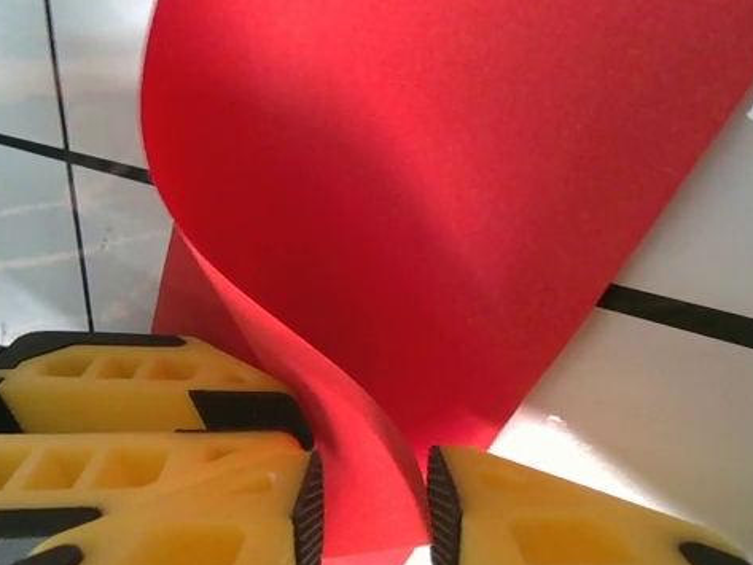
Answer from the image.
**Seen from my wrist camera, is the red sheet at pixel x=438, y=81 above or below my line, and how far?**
Aligning the fingers with the red sheet, as seen in the wrist camera, takes a vertical move of 0.052 metres up.

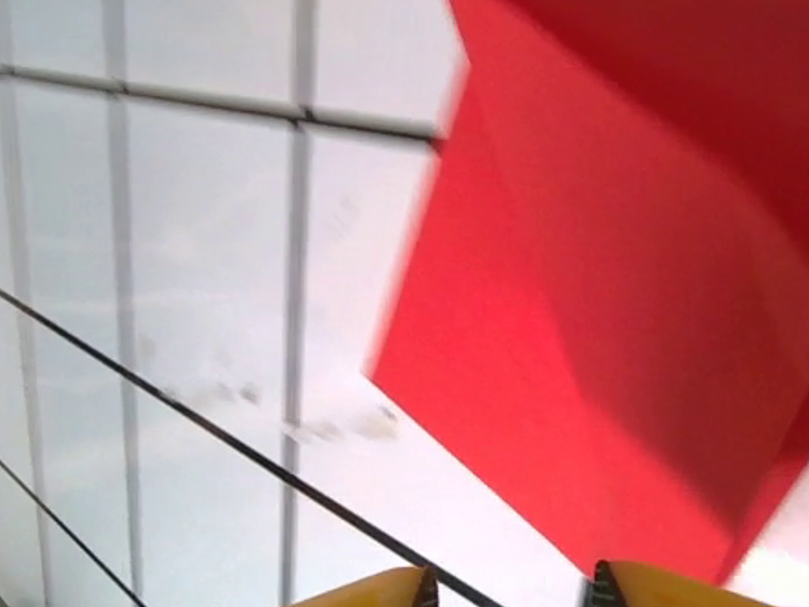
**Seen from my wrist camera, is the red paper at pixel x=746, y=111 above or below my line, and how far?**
Aligning the fingers with the red paper, as seen in the wrist camera, takes a vertical move of 0.054 metres up.

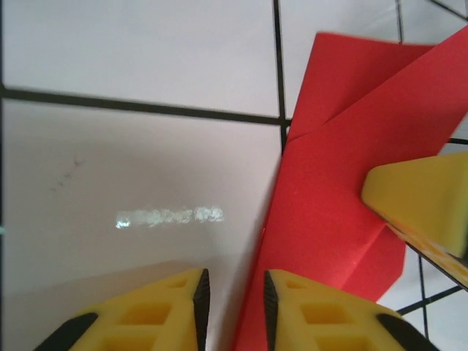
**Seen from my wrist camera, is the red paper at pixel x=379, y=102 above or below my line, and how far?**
Aligning the fingers with the red paper at pixel x=379, y=102, as seen in the wrist camera, takes a vertical move of 0.045 metres up.

